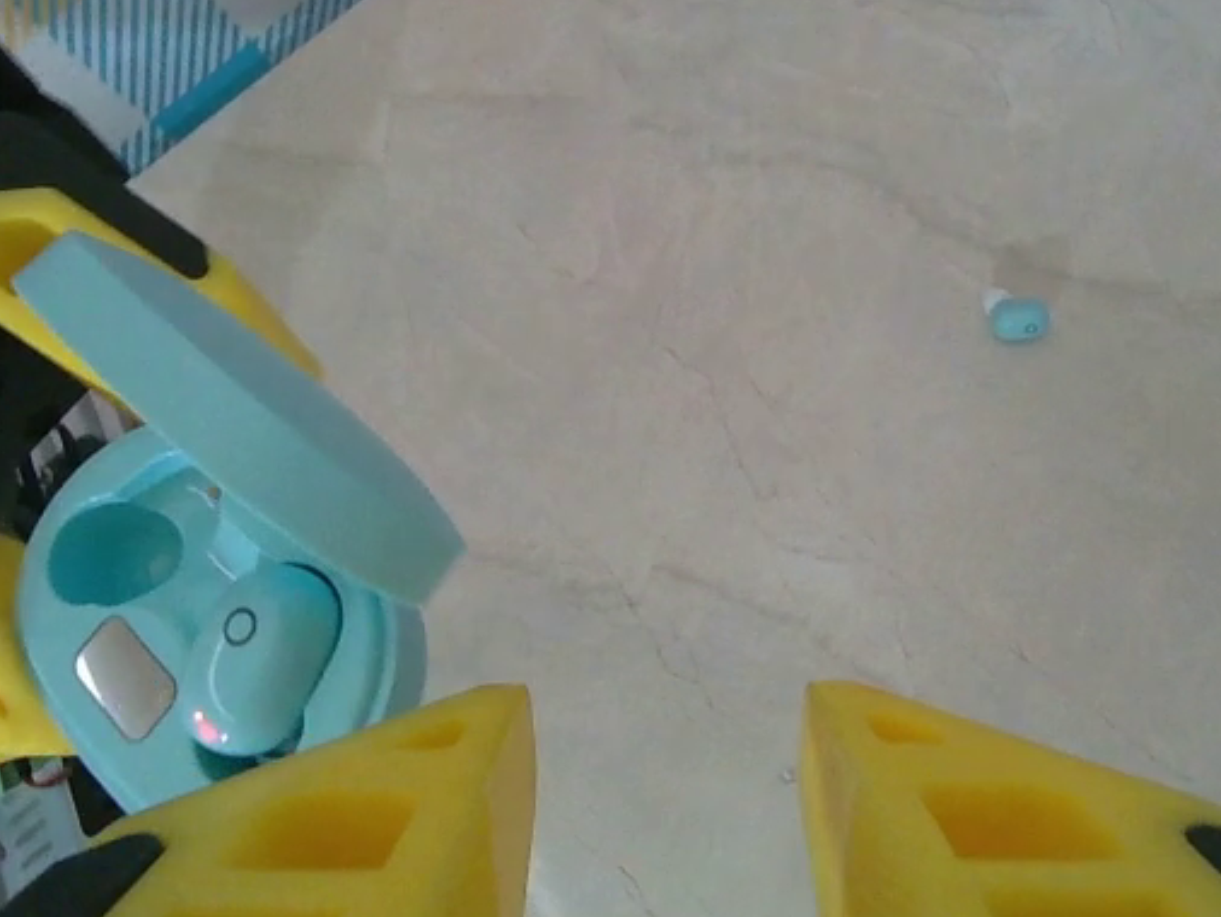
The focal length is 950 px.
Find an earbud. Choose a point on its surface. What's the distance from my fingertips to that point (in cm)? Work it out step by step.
Where the fingertips would meet: at (665, 732), depth ≈ 9.3 cm
Earbud: at (261, 650), depth ≈ 10.4 cm
Forward = object depth - fingertip depth = 10.4 - 9.3 = 1.1 cm
Right of the fingertips ≈ -4.4 cm
Down from the fingertips ≈ -0.5 cm
Distance = √(forward² + right² + down²) = √(1.1² + (-4.4)² + (-0.5)²) = 4.6 cm
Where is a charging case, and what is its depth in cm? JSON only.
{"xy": [252, 474], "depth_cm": 8.4}
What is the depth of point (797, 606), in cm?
36.5
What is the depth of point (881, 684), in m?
0.345
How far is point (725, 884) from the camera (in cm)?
33.4
